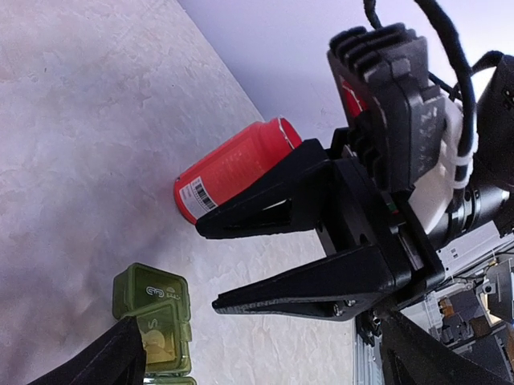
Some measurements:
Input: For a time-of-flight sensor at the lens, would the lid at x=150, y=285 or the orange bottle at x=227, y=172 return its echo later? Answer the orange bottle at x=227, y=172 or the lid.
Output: The orange bottle.
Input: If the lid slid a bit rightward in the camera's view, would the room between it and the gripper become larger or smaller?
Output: Smaller.
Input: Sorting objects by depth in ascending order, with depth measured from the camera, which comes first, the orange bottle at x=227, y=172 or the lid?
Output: The lid.
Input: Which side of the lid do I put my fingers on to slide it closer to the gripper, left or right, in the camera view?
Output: Left.
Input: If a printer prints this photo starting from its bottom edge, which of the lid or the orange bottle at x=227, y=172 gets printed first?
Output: The lid.
